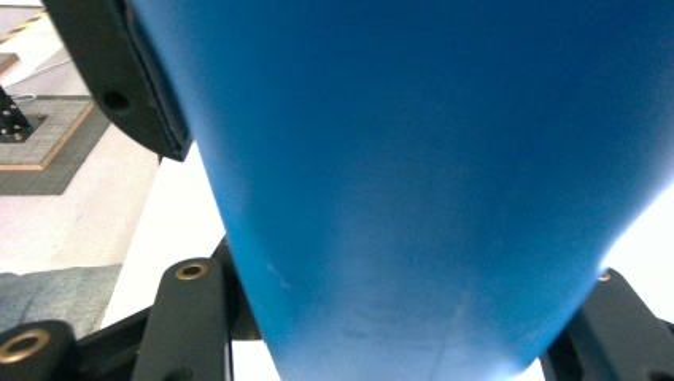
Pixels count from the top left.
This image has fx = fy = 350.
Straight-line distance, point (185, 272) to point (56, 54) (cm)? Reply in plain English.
About 226.5 cm.
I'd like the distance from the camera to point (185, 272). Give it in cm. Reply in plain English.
7.9 cm.
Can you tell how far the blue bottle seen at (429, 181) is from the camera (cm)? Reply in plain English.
4.2 cm or so.
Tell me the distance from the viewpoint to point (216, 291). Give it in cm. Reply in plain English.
The depth is 7.2 cm.
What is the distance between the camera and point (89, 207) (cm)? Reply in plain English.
Depth: 106.7 cm.
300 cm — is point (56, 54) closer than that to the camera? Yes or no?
yes
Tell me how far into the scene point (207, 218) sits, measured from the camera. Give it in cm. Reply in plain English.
Depth: 23.3 cm.
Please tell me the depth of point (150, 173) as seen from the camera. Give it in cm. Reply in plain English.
About 118.2 cm from the camera.
